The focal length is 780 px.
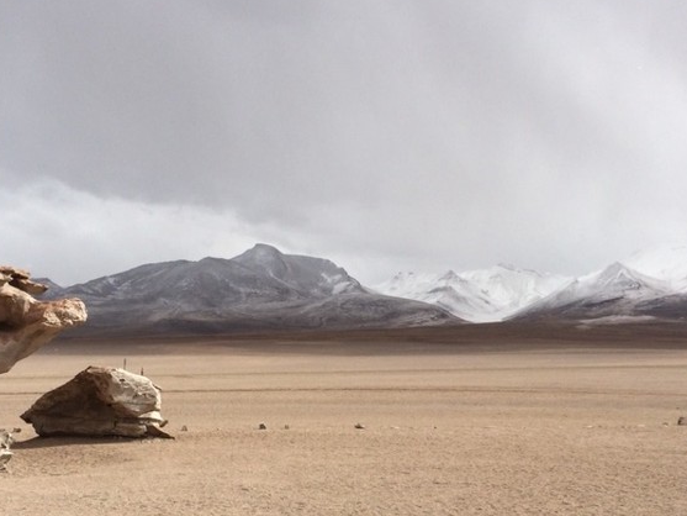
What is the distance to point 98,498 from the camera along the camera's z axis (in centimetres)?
1128

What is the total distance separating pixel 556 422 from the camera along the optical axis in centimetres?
2071

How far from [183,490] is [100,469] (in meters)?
2.90

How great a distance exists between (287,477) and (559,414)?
13.1 meters

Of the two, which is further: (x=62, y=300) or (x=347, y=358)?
(x=347, y=358)

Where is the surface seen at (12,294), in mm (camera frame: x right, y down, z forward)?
(-6550, 747, 15630)

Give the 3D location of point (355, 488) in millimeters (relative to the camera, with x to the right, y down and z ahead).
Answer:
(193, 3558, 11847)

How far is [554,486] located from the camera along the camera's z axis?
11812 millimetres

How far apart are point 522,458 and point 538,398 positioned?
15.4 meters

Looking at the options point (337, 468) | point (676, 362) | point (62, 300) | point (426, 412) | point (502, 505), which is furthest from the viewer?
point (676, 362)

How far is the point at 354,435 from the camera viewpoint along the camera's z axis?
715 inches

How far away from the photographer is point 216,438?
17910mm

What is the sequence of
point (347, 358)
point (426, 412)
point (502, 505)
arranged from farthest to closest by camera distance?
point (347, 358) → point (426, 412) → point (502, 505)

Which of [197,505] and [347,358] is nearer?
[197,505]

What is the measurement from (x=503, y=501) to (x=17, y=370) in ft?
156

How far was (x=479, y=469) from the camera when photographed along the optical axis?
44.1 ft

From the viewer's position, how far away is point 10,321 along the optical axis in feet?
51.9

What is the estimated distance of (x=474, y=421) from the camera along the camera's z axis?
21562mm

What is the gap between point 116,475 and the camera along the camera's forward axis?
43.5 ft

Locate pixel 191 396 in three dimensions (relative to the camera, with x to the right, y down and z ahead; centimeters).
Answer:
(-613, 565, 3145)

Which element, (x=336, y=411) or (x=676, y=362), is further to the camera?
(x=676, y=362)

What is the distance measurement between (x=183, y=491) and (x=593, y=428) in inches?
442

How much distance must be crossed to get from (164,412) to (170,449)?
958 centimetres
